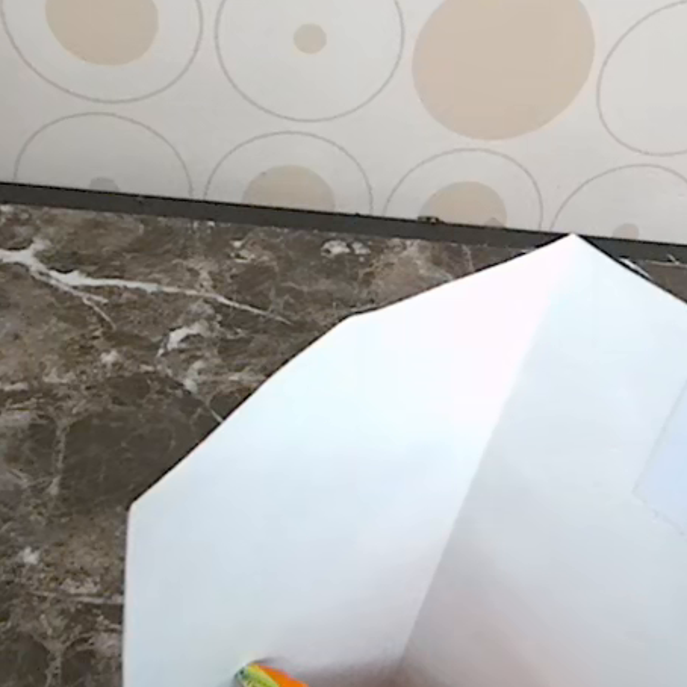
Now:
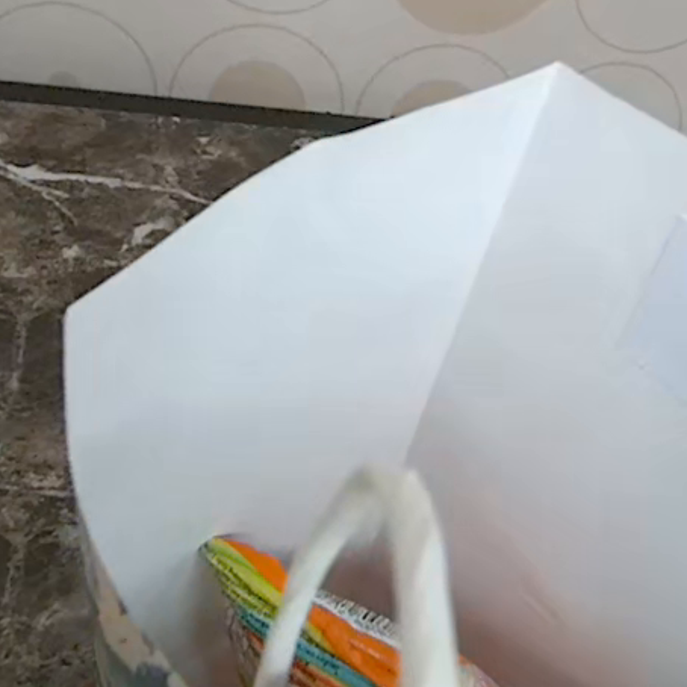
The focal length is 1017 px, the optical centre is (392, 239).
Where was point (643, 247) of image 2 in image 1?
[655, 407]
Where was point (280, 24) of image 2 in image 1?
[312, 132]
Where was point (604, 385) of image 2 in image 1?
[621, 530]
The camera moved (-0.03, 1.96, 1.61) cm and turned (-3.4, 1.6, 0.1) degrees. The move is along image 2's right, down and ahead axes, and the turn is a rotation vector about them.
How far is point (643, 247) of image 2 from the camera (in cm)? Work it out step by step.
In image 1: (655, 407)
Lens distortion: small, but non-square pixels can throw off triangulation
Estimated depth ≈ 21.2 cm
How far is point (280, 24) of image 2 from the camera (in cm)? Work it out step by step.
In image 1: (312, 132)
Lens distortion: small, but non-square pixels can throw off triangulation
Estimated depth ≈ 58.0 cm
